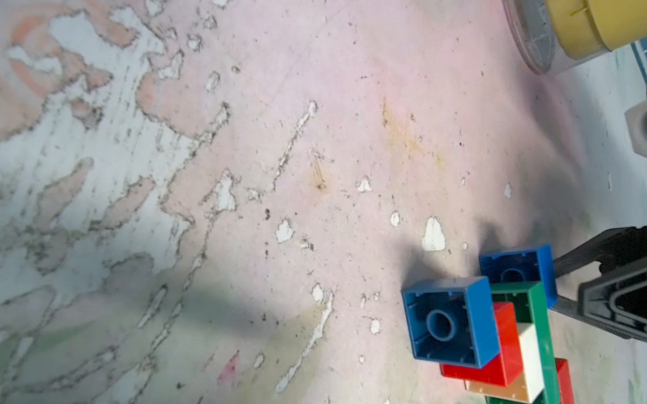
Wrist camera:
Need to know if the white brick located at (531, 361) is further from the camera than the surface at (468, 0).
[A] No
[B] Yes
[A]

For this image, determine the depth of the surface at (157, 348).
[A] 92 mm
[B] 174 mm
[A]

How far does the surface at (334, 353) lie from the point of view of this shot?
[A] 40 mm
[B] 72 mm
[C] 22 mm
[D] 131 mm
[D]

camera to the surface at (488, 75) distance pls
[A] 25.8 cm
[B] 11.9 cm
[A]

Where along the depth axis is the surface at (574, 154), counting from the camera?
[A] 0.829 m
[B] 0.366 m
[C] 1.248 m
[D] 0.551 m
[B]

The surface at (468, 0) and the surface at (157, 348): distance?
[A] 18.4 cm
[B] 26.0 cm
[B]

